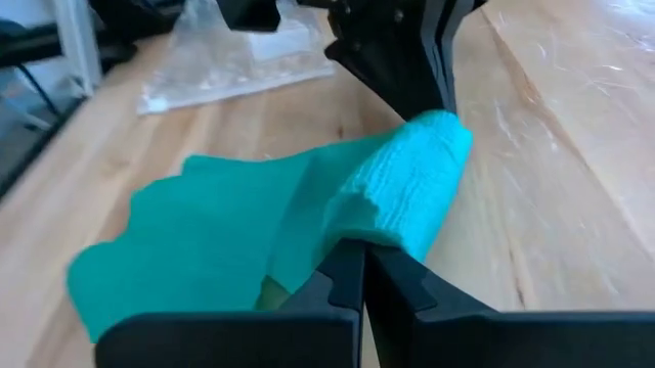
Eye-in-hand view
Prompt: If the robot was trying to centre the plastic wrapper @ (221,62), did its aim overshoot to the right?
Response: yes

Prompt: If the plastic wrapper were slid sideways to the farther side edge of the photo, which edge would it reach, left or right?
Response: right

